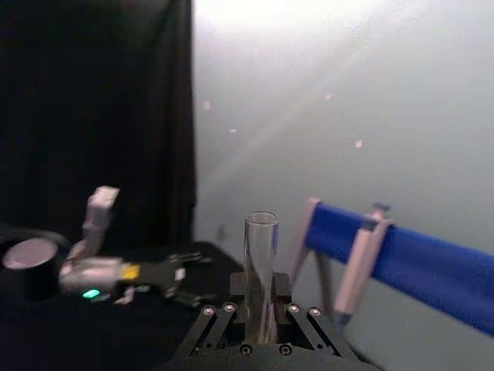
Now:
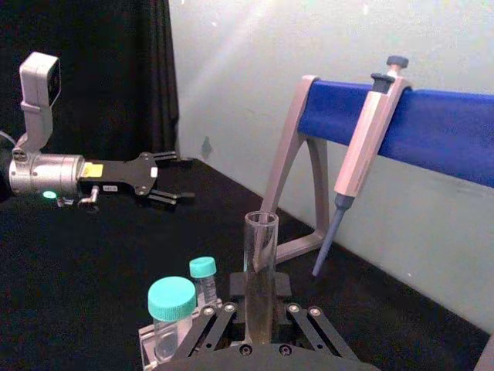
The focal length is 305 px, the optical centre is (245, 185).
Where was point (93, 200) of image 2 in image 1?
[128, 300]
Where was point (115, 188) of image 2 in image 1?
[147, 288]
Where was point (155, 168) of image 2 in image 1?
[180, 270]
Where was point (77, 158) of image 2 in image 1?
[118, 261]
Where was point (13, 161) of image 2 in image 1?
[67, 266]
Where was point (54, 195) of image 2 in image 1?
[96, 293]
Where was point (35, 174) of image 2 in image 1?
[83, 276]
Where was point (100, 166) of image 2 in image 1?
[137, 269]
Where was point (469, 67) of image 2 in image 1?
[442, 202]
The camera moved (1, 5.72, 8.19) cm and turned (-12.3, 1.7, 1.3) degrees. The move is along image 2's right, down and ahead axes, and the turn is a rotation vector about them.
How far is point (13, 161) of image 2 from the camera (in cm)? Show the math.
Same point in image 1: (67, 266)
Lens distortion: small
With the camera's turn undone = (67, 266) rotated by (12.3, -1.7, -1.3) degrees = (62, 204)
Shift in x = 62 - 13 = 49 px
Pixels from centre = 62 - 245 = -183 px
Depth = (focal length × move right - pixels from centre × move ahead) / shift = (305 × 1 - (-183) × 8.19) / 49 = (305 - (-1498.77)) / 49 = 1803.77 / 49 = 36.8 cm
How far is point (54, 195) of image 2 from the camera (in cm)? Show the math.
Same point in image 1: (96, 293)
Lens distortion: small
With the camera's turn undone = (96, 293) rotated by (12.3, -1.7, -1.3) degrees = (94, 228)
Shift in x = 94 - 54 = 40 px
Pixels from centre = 94 - 245 = -151 px
Depth = (focal length × move right - pixels from centre × move ahead) / shift = (305 × 1 - (-151) × 8.19) / 40 = (305 - (-1236.69)) / 40 = 1541.69 / 40 = 38.5 cm
